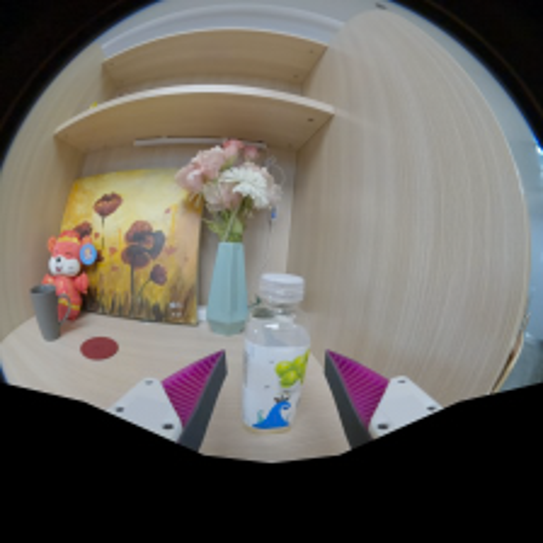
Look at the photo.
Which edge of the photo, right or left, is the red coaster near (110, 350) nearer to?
Left
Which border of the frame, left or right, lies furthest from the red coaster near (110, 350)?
Right
